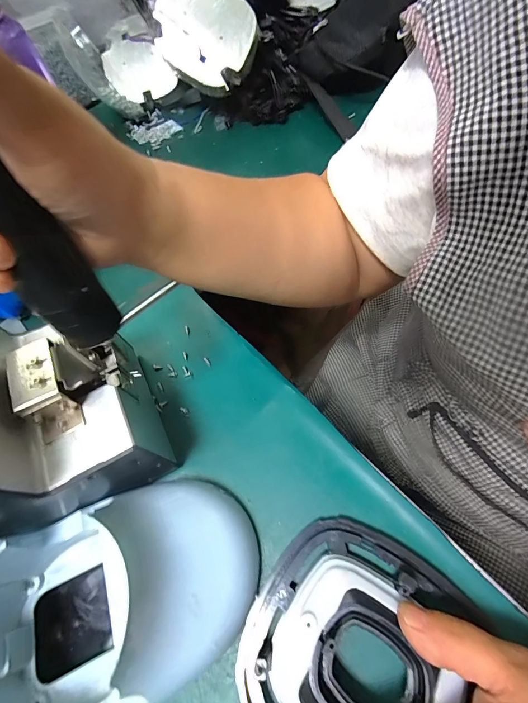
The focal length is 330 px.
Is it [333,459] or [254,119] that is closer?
[333,459]

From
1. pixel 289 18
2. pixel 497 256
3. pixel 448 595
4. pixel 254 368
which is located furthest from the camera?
pixel 289 18

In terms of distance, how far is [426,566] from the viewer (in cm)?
22.1

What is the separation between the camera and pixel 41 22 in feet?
1.66

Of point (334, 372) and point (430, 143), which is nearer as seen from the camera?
point (430, 143)

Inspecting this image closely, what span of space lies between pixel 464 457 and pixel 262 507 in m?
0.19

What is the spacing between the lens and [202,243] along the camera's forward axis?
0.650 feet

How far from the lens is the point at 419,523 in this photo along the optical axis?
237 millimetres

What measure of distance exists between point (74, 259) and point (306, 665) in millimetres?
253

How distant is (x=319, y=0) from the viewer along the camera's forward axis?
0.51 metres

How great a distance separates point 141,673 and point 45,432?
13.9 cm

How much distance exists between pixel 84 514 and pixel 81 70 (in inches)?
24.00

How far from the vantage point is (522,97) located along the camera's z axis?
15.0cm

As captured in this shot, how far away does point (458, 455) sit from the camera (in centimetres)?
29.9

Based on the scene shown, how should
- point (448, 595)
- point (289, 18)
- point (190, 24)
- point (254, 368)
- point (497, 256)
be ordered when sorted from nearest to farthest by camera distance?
point (497, 256) < point (448, 595) < point (254, 368) < point (190, 24) < point (289, 18)

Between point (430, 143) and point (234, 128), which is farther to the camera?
point (234, 128)

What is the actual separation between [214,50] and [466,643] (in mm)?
642

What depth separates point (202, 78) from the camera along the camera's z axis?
1.494 feet

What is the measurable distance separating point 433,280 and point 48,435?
0.854 ft

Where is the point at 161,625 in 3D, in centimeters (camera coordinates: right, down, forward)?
(-5.2, 14.3, 18.2)

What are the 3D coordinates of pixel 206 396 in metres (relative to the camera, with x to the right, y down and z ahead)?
(-0.050, 0.040, 0.305)

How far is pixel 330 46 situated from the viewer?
18.33 inches

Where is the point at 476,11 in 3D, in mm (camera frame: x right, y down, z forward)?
(116, -185, 167)
